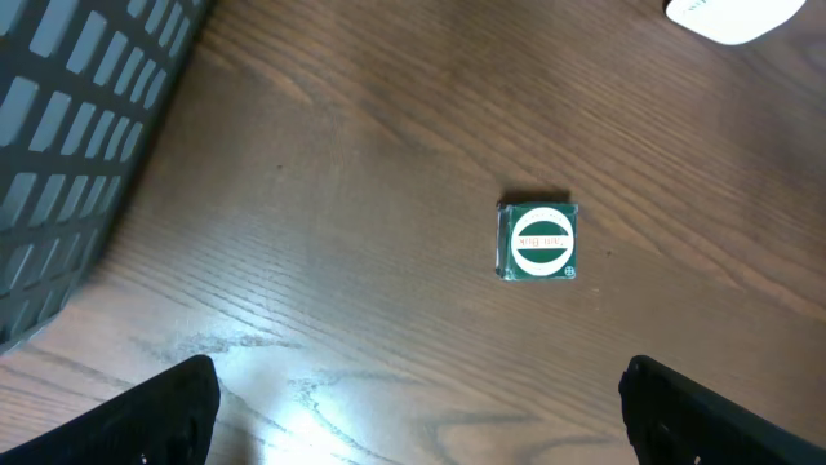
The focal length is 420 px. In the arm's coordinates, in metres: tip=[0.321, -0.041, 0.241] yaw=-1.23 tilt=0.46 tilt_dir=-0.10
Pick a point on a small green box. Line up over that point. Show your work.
Small green box: at (537, 225)
Spot straight below the gripper: (349, 261)
Gap right in the picture ~ 0.149 m
Gap up in the picture ~ 0.032 m
Picture right, in the arm's axes = (cos(yaw), sin(yaw)) = (cos(-1.23), sin(-1.23)) = (0.334, -0.942)
Picture up, in the arm's axes = (-sin(yaw), cos(yaw)) = (0.942, 0.334)
Move = gap right * picture right + gap up * picture up = 0.149 * (0.334, -0.942) + 0.032 * (0.942, 0.334) = (0.080, -0.130) m
New position = tip + move = (0.321, -0.041) + (0.080, -0.130) = (0.401, -0.171) m
Length of the move = sqrt(0.080**2 + (-0.130)**2) = 0.153 m
Lined up before moving (within 0.02 m)? 0.153 >= 0.02, so no
